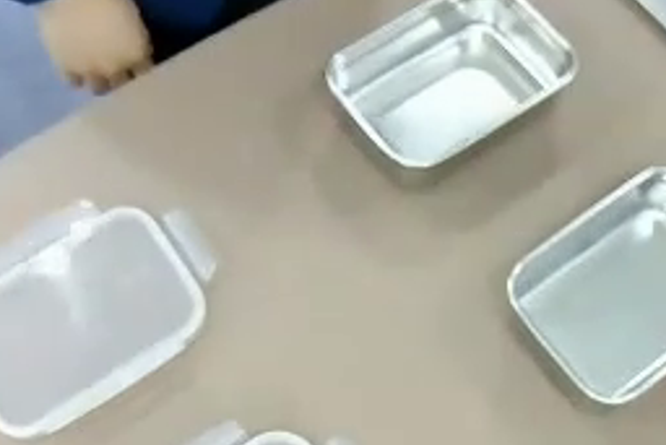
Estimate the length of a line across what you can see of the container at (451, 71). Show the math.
Actual size ≈ 18.0 cm
Opposite edges: (360, 128), (542, 17)
Size in the image = √((542 − 360)² + (128 − 17)²) = 213 px
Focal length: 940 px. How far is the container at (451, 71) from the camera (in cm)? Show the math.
Distance = focal length × actual size ÷ size in the image = 940 × 18.0 ÷ 213 = 79.4 cm
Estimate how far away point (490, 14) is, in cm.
78.2
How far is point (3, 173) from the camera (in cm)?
74.1
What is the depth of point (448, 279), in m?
0.725
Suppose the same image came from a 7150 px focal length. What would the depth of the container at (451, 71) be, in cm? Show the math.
Distance = focal length × actual size ÷ size in the image = 7150 × 18.0 ÷ 213 = 604.2 cm
